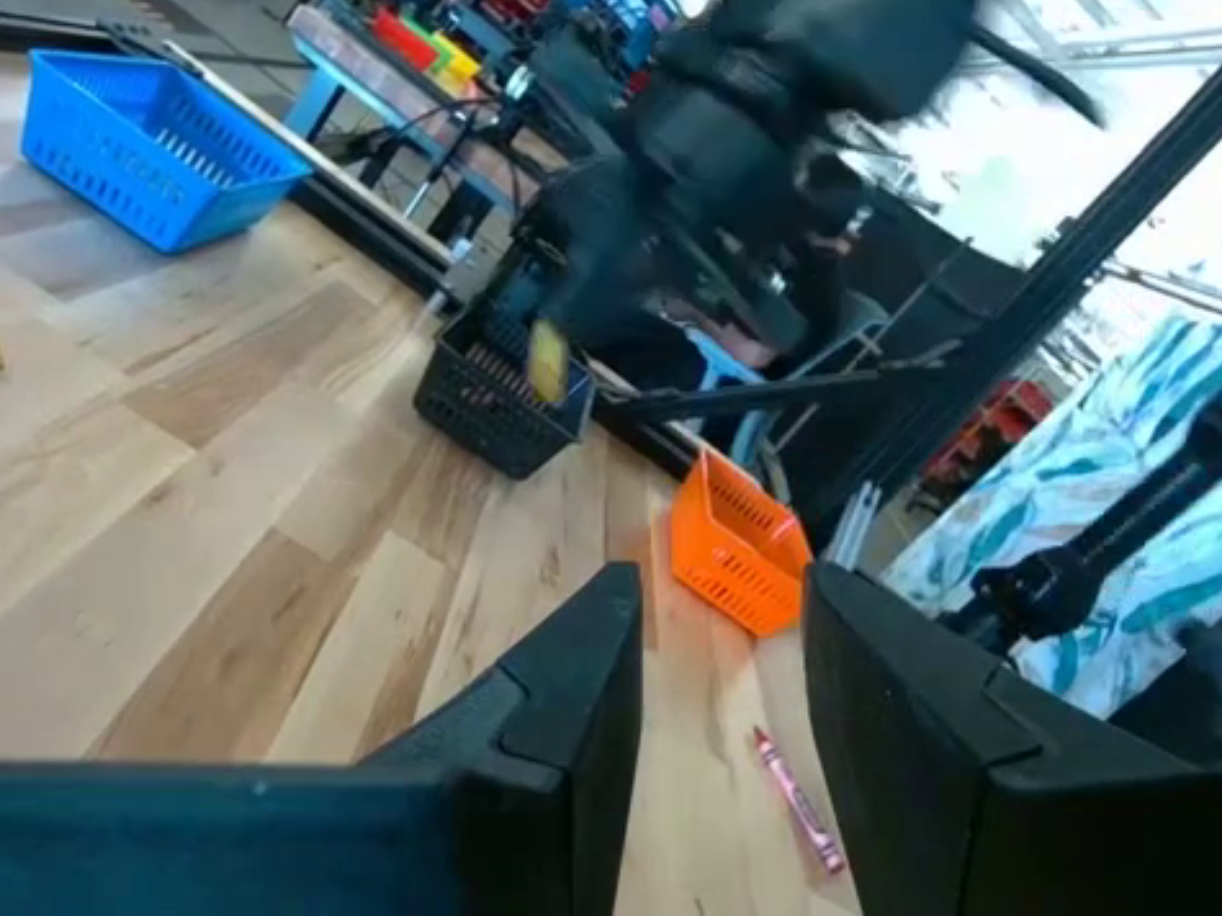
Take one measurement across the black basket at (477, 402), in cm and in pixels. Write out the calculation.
Real size ≈ 10.4 cm
Opposite edges: (436, 349), (575, 441)
Size in pixels = √((575 − 436)² + (441 − 349)²) = 167 px
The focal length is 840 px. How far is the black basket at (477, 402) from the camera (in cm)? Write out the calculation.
Distance from the camera = focal length × real size / size in pixels = 840 × 10.4 / 167 = 52.3 cm
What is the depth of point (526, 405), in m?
0.528
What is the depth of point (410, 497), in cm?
45.9
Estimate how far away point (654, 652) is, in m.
0.507
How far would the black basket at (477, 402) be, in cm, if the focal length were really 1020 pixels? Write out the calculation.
Distance from the camera = focal length × real size / size in pixels = 1020 × 10.4 / 167 = 63.5 cm
